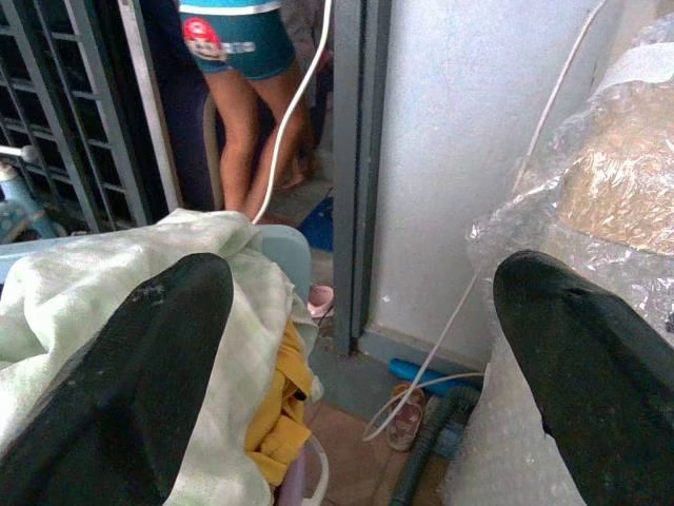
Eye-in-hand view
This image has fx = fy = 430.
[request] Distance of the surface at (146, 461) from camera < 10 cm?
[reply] yes
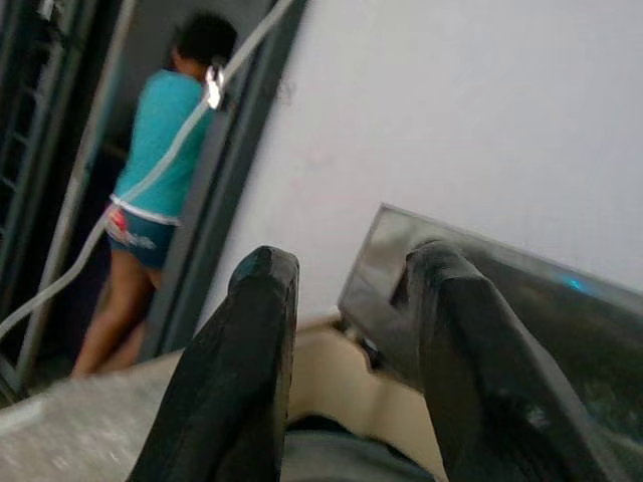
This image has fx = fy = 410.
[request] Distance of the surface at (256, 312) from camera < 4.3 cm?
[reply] no
